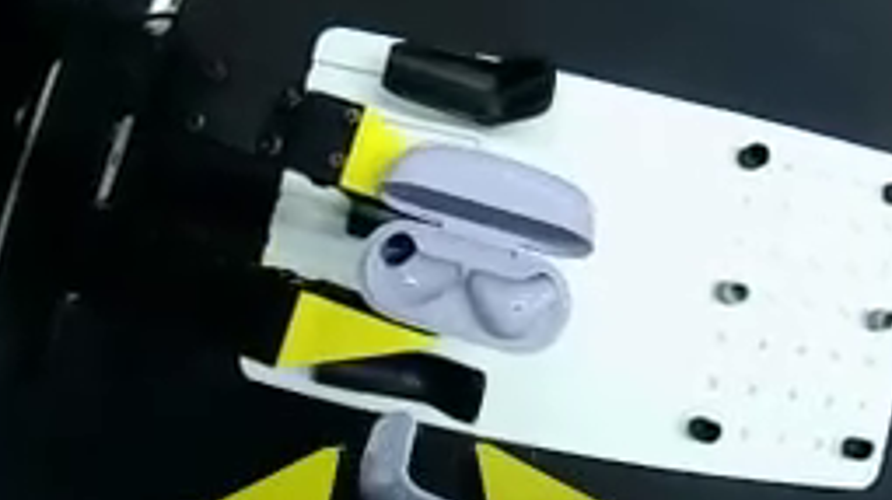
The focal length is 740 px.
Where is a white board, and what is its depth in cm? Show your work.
Pixel: (792, 368)
Edge pixels: (559, 450), (634, 91)
Size in pixels = √((634 - 559)² + (450 - 91)²) = 367 px
Physical size ≈ 15.7 cm
Distance = focal length × physical size / size in pixels = 740 × 15.7 / 367 = 31.7 cm
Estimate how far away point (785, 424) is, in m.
0.291
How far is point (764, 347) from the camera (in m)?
0.296
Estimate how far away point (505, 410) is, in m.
0.294
